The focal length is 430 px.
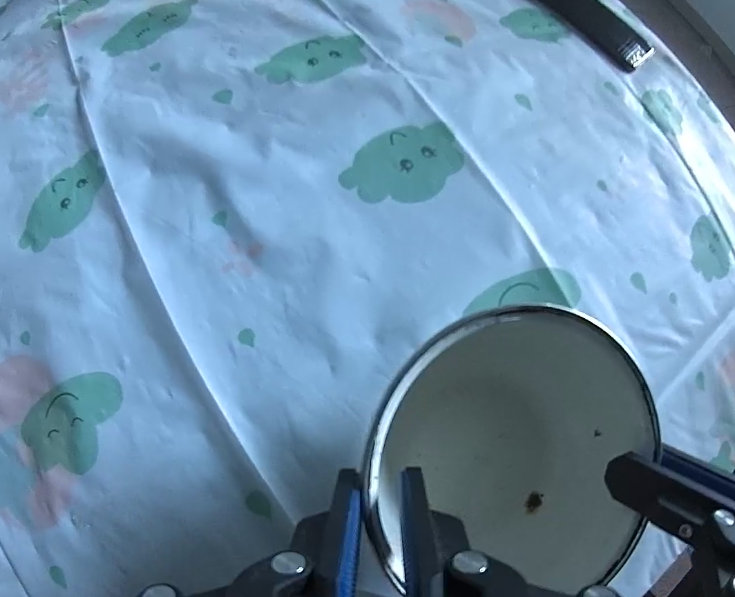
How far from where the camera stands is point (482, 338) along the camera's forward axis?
13.7 centimetres

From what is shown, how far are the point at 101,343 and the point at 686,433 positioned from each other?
32.5 centimetres

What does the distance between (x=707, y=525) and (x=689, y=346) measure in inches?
6.57

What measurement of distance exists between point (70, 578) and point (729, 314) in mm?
438

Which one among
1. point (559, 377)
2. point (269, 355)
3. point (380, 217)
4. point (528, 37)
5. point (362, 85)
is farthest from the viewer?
point (528, 37)

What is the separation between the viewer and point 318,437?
17.2cm

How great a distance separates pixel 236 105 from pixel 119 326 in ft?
0.432

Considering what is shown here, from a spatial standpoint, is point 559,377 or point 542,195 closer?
point 559,377

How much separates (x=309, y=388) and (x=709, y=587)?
6.46 inches

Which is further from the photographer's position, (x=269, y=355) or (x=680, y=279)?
(x=680, y=279)

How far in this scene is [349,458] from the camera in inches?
6.71

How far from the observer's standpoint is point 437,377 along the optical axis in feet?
0.485

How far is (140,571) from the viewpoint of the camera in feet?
0.477

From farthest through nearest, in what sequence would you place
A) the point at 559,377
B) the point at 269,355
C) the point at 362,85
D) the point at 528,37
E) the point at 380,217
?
the point at 528,37 → the point at 362,85 → the point at 380,217 → the point at 269,355 → the point at 559,377

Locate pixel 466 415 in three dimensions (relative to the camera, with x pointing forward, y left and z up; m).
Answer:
(0.155, -0.038, -0.045)

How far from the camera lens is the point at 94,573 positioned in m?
0.142

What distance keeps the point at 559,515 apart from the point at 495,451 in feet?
0.127

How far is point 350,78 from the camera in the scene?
8.74 inches

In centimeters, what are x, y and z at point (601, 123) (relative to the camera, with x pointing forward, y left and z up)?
(24.0, -15.5, 12.7)

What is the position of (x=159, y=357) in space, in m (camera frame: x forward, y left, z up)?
(0.173, 0.094, -0.023)

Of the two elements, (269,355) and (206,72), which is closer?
(269,355)

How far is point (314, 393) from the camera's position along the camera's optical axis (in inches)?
6.94

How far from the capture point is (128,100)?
208 mm
